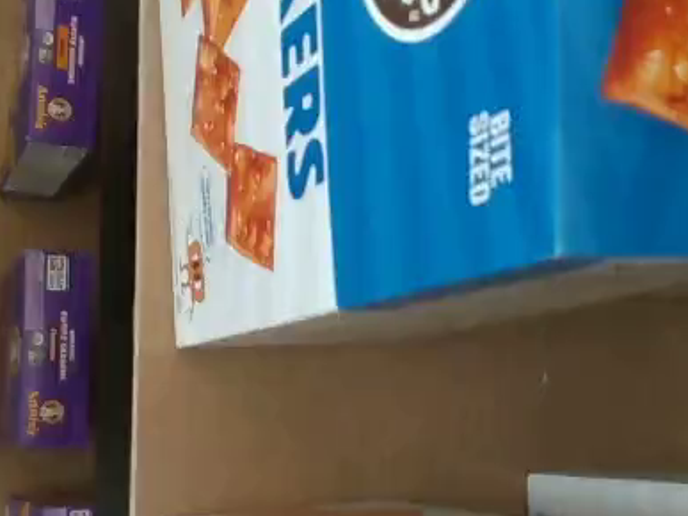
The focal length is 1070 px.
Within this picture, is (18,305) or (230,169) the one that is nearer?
(230,169)

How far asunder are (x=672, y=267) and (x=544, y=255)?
0.028 meters

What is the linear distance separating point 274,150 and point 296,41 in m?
0.025

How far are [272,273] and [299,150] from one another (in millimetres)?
32

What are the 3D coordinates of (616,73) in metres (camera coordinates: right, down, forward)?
(0.036, -0.025, 0.143)

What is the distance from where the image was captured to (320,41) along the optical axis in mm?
219

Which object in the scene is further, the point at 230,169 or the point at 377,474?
the point at 377,474

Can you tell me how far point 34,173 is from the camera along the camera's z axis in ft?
2.832

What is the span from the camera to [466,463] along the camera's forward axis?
1.196 ft

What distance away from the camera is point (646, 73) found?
144mm

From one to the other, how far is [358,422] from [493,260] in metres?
0.205

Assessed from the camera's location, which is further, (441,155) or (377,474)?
(377,474)

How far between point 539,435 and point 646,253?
0.247 meters

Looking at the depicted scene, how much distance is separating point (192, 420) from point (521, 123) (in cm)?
20.6

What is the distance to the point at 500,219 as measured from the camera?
154 millimetres

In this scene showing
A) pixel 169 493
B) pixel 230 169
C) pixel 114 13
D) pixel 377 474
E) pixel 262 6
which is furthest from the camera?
pixel 114 13

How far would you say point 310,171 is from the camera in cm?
22.4

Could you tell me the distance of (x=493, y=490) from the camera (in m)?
0.367

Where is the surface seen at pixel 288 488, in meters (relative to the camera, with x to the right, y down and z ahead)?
(-0.018, 0.073, 0.339)

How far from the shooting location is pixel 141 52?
34.7 cm

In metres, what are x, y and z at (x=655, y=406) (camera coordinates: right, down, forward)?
(0.118, 0.056, 0.399)

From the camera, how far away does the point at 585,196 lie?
14.1 centimetres

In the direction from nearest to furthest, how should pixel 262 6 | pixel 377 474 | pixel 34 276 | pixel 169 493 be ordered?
pixel 262 6, pixel 169 493, pixel 377 474, pixel 34 276
